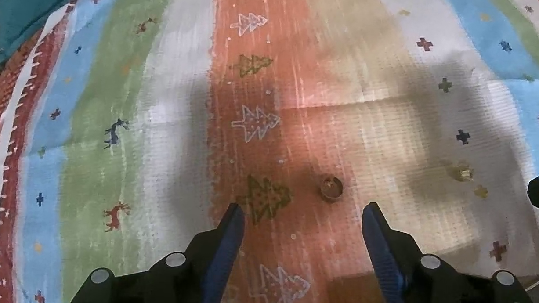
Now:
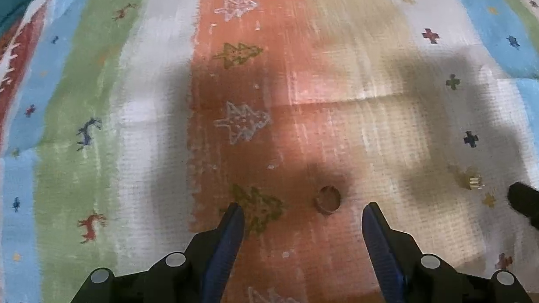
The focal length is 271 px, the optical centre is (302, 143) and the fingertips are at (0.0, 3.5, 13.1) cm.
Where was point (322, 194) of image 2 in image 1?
[326, 184]
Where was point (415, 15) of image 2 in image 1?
[410, 25]
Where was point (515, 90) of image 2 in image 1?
[506, 91]
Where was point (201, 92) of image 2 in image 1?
[219, 97]
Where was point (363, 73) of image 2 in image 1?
[363, 79]
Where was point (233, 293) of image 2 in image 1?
[247, 269]
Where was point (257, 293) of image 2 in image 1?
[268, 270]
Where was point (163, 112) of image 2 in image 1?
[185, 114]
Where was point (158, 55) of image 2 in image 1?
[179, 65]
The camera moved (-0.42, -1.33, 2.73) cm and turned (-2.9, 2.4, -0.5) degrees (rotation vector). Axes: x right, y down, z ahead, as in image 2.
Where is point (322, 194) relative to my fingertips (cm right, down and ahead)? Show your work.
In image 1: (326, 184)
Lens distortion: small
With the camera's turn undone = (326, 184) rotated by (2.9, -2.4, 0.5) degrees = (314, 170)
Disparity in y = 170 - 194 = -24 px
Pixels from centre = 170 - 143 = 27 px
Depth = (focal length * move down - pixels from centre * move ahead) / disparity = (271 * (-1.33) - 27 * 2.73) / (-24) = (-360.43 - 73.71) / (-24) = -434.14 / (-24) = 18.1 cm
Right of the camera = (x - centre x) * depth / focal length = (322 - 302) * 18.1 / 271 = 1.3 cm
Down from the camera = (y - centre y) * depth / focal length = (194 - 143) * 18.1 / 271 = 3.4 cm
Offset = (right, down, depth) - fingertips = (1.3, 3.4, 18.1) - (0.0, 3.5, 13.1) = (1.3, -0.1, 5.0) cm
Between the fingers? no
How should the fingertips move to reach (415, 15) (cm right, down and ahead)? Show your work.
In image 1: (410, 25)
Lens distortion: too large to triangulate
Depth: about 24.8 cm
Right of the camera: about 12.1 cm
Down from the camera: about -13.7 cm
Offset = (right, down, depth) - fingertips = (12.1, -13.7, 24.8) - (0.0, 3.5, 13.1) = (12.1, -17.2, 11.7) cm
Between the fingers? no
